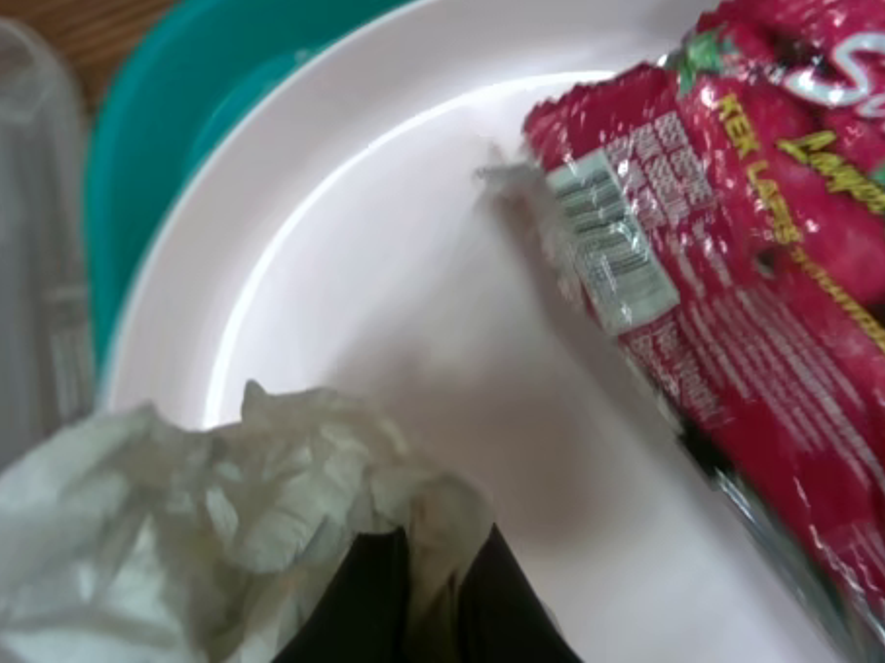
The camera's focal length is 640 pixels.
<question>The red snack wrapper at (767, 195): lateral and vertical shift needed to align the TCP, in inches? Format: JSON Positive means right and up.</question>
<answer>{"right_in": 2.2, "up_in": 1.7}</answer>
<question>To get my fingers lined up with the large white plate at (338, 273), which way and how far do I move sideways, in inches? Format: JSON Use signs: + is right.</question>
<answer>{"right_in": -0.7}</answer>
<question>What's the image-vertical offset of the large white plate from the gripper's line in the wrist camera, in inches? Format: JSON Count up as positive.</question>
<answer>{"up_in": 0.8}</answer>
